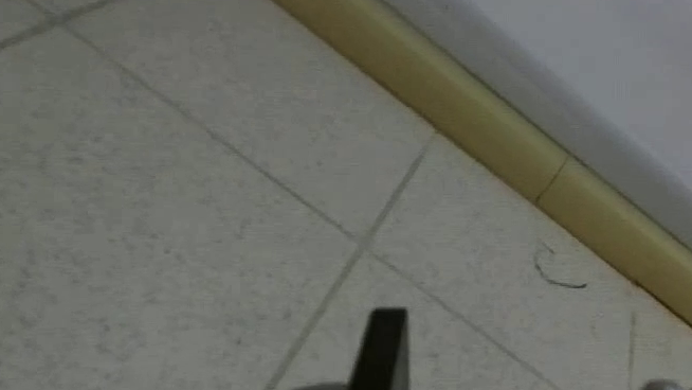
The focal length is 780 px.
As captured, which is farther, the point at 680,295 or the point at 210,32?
the point at 680,295

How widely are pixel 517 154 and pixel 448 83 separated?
0.136 ft

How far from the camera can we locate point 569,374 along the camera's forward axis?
0.256m

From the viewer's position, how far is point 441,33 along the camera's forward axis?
32.5 centimetres

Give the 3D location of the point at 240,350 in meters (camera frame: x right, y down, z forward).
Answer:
(-0.026, 0.039, 0.197)

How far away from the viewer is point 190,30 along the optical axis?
0.914ft

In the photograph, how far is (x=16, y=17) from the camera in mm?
239

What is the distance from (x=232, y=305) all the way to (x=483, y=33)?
6.92 inches

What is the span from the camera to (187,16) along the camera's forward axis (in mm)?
283

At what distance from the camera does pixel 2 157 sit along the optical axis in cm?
20.4

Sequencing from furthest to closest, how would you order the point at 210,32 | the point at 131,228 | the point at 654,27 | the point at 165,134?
1. the point at 654,27
2. the point at 210,32
3. the point at 165,134
4. the point at 131,228

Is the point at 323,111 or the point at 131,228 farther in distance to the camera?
the point at 323,111

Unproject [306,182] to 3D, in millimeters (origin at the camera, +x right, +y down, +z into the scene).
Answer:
(-12, -4, 255)

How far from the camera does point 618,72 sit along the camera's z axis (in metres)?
0.454

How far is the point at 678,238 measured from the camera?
326 millimetres

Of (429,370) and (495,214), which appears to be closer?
(429,370)

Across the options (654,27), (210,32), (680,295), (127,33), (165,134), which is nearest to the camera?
(165,134)

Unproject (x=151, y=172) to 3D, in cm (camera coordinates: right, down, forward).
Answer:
(-5.2, -0.6, 22.4)

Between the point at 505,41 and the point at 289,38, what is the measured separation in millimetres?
89

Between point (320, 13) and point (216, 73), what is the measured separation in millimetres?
70

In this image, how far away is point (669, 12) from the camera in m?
0.428

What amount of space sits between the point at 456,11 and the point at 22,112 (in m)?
0.176

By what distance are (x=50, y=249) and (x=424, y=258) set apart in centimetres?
11.6
